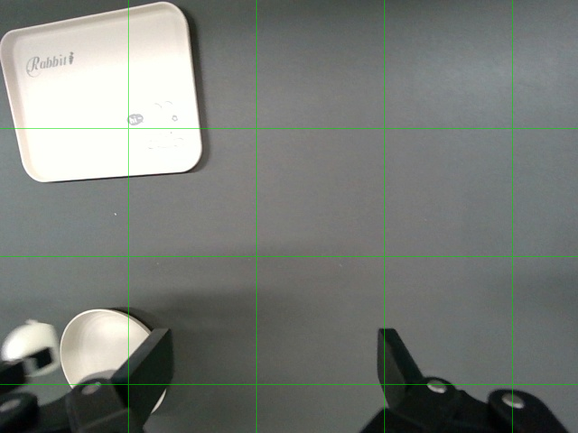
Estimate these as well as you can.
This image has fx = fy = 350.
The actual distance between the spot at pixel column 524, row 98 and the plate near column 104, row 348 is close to 71.4 centimetres.
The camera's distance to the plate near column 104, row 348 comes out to 59.0 centimetres.
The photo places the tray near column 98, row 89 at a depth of 50.5 centimetres.
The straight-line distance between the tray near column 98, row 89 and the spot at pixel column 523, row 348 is 68.5 centimetres.
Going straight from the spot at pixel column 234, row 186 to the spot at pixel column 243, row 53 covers 17.5 centimetres.
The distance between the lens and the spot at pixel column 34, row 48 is 51.4 centimetres.
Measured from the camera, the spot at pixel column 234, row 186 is 49.0 centimetres away.
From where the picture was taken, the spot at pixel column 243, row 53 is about 45.4 centimetres away.
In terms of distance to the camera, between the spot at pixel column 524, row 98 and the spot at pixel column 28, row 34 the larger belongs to the spot at pixel column 28, row 34.
